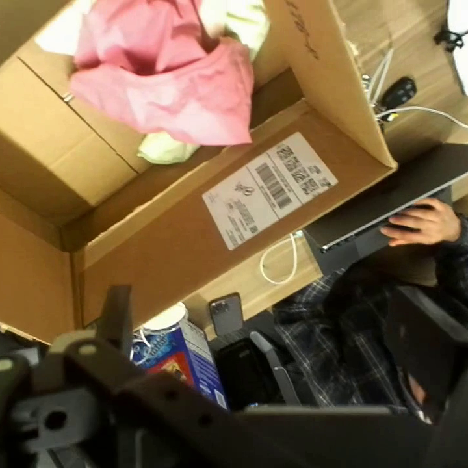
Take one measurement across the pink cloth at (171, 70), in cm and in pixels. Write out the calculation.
Actual size ≈ 21.9 cm
Edges: (77, 66), (252, 74)
Size in the image = sqrt((252 - 77)^2 + (74 - 66)^2) = 175 px
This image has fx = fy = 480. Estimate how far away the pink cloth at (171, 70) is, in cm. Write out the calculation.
Depth = focal length * actual size / size in the image = 480 * 21.9 / 175 = 60.1 cm
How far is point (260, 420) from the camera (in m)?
0.09
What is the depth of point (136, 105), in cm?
58.5
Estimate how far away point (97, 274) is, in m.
0.71
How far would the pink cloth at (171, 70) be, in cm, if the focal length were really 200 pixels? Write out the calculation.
Depth = focal length * actual size / size in the image = 200 * 21.9 / 175 = 25.0 cm
